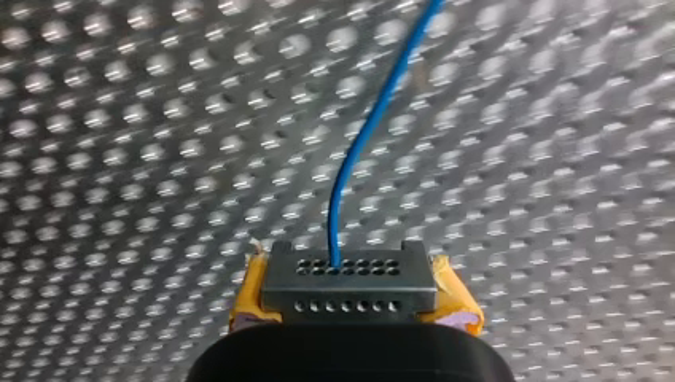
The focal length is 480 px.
What's the depth to point column 604, row 228? Use cm.
23.2
Need to know how much deeper point column 5, row 234 is than point column 88, row 134. Use cm.
3.8
How far is point column 273, row 180 from me, looking through this camera? Use cm.
23.4
How far off is point column 293, row 288 from whoever took this picture? Use cm.
11.1
Point column 430, row 276 is how far from the camera? Use cm.
11.5
If I'm looking through this camera, how far away is point column 121, row 226? Use cm.
25.7
